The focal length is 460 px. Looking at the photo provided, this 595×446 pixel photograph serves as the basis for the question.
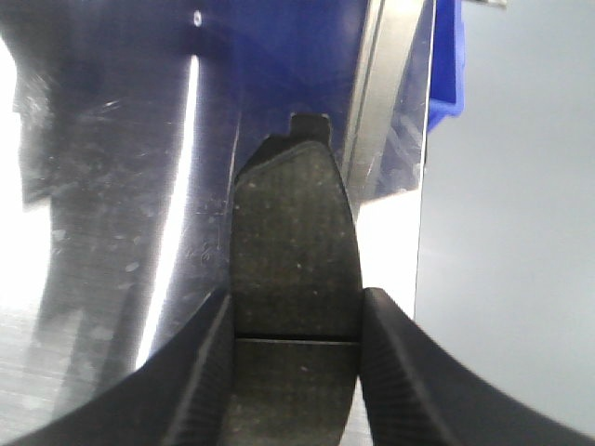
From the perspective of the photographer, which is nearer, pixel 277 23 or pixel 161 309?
pixel 161 309

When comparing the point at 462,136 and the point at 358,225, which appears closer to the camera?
the point at 358,225

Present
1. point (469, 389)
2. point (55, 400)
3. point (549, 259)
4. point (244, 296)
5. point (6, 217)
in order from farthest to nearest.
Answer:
point (549, 259)
point (6, 217)
point (55, 400)
point (244, 296)
point (469, 389)

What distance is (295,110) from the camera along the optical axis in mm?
419

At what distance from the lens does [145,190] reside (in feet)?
1.25

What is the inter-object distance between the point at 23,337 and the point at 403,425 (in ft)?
1.09

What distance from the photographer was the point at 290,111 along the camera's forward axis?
418mm

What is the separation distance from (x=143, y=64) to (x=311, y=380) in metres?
0.40

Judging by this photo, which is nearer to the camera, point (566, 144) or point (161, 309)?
point (161, 309)

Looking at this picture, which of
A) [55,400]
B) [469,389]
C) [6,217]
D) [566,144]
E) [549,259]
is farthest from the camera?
[566,144]

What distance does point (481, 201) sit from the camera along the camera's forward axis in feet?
3.81

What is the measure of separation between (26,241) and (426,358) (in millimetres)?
363

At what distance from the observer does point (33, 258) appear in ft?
1.17

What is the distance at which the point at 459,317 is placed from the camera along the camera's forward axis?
1.07 meters

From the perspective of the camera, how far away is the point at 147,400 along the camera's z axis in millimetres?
69

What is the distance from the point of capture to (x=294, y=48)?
0.45 metres

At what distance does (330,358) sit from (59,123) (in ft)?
1.25

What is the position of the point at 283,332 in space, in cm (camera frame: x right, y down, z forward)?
(-0.4, 3.1, 11.4)

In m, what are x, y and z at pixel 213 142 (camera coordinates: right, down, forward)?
(-0.074, -0.059, 0.402)

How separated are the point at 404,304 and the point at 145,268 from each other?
20.2 centimetres

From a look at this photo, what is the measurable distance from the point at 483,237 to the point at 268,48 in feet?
2.85

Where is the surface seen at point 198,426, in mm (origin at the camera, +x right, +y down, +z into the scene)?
(-17, 38, 81)

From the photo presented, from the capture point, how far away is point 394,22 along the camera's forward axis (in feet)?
1.52
